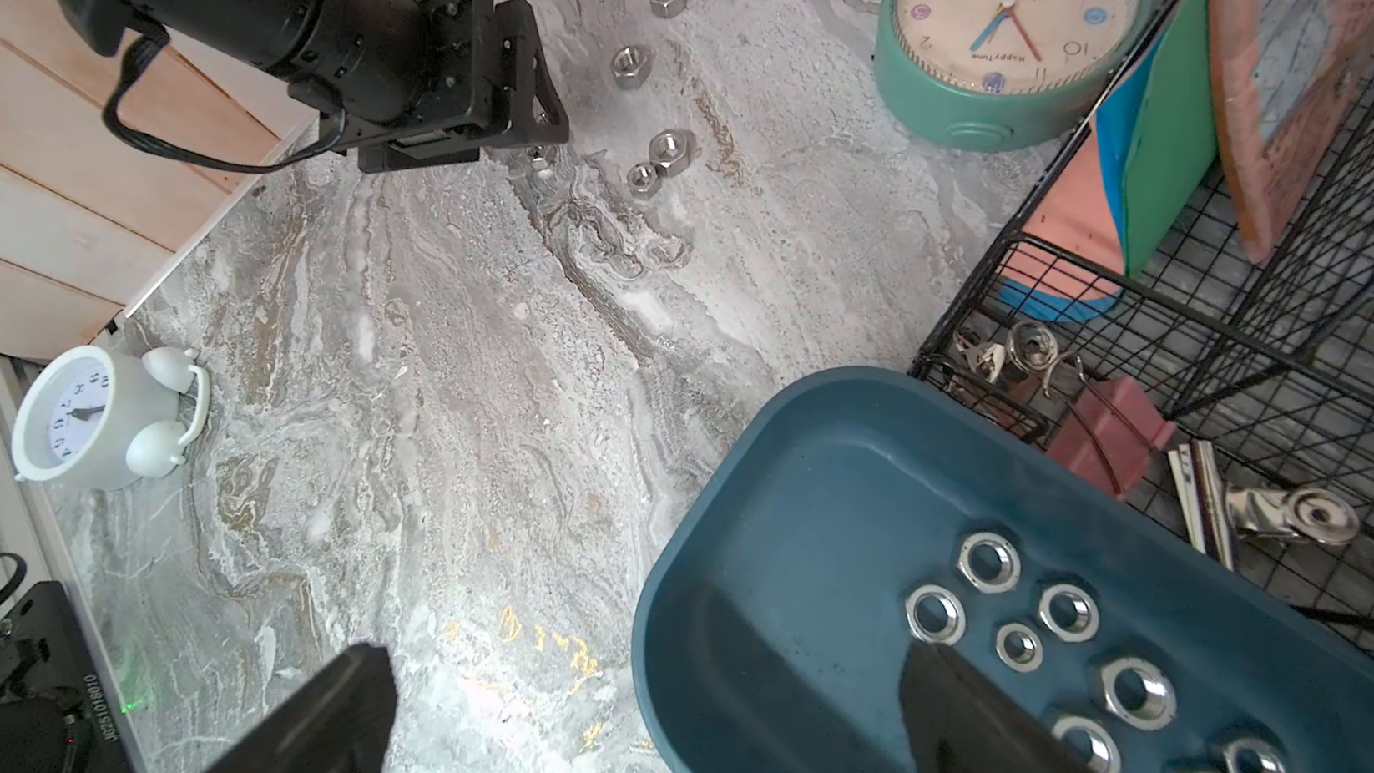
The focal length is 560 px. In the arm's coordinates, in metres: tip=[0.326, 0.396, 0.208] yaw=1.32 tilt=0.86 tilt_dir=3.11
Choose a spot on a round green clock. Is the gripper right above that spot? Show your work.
Round green clock: at (1014, 13)
Going straight down, the gripper lands at: (753, 618)
Gap right in the image ≈ 0.154 m
Gap up in the image ≈ 0.277 m
Image right, in the arm's axes = (cos(yaw), sin(yaw)) = (cos(1.32), sin(1.32)) = (0.248, 0.969)
Image up, in the arm's axes = (-sin(yaw), cos(yaw)) = (-0.969, 0.248)
Move = gap right × image right + gap up × image up = 0.154 × (0.248, 0.969) + 0.277 × (-0.969, 0.248) = (-0.230, 0.218) m
New position = tip + move = (0.326, 0.396) + (-0.230, 0.218) = (0.096, 0.614) m
Distance to move = √((-0.230)² + 0.218²) = 0.317 m
Lined up (within 0.02 m)? 0.317 ≥ 0.02, so no
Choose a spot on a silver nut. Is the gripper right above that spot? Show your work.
Silver nut: at (675, 149)
Going straight down, the gripper lands at: (753, 618)
Gap right in the image ≈ -0.035 m
Gap up in the image ≈ 0.256 m
Image right, in the arm's axes = (cos(yaw), sin(yaw)) = (cos(1.32), sin(1.32)) = (0.248, 0.969)
Image up, in the arm's axes = (-sin(yaw), cos(yaw)) = (-0.969, 0.248)
Move = gap right × image right + gap up × image up = -0.035 × (0.248, 0.969) + 0.256 × (-0.969, 0.248) = (-0.257, 0.030) m
New position = tip + move = (0.326, 0.396) + (-0.257, 0.030) = (0.069, 0.426) m
Distance to move = √((-0.257)² + 0.030²) = 0.259 m
Lined up (within 0.02 m)? 0.259 ≥ 0.02, so no
